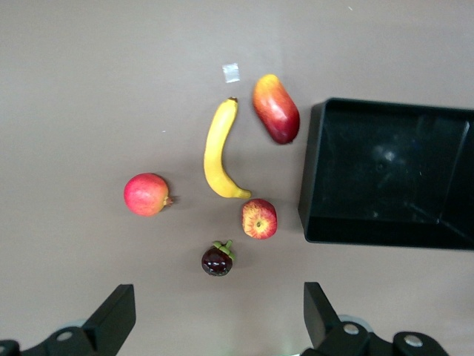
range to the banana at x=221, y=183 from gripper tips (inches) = 14.6
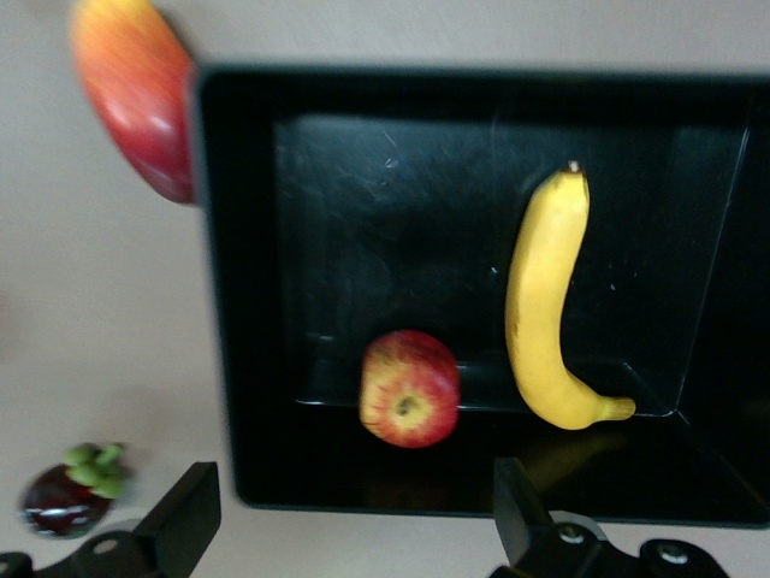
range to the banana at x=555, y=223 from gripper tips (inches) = 7.5
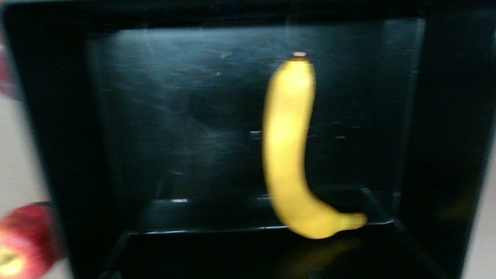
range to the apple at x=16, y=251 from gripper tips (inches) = 9.3
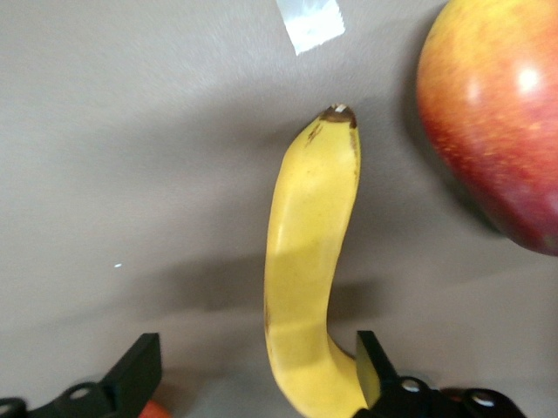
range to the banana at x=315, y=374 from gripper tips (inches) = 1.4
